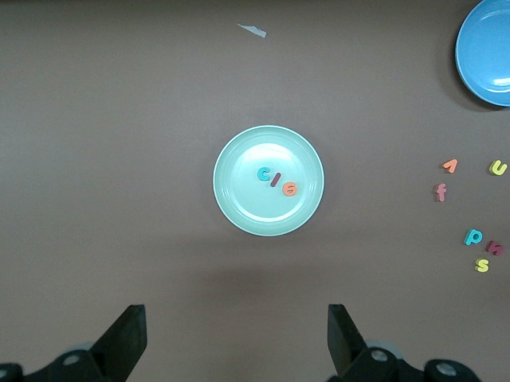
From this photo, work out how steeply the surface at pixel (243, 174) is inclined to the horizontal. 2 deg
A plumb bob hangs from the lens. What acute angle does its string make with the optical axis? 4 deg
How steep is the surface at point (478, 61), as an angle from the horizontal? 1 deg
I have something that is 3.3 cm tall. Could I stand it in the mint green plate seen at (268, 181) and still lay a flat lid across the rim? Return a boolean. False
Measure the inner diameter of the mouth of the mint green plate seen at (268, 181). 18.5 cm
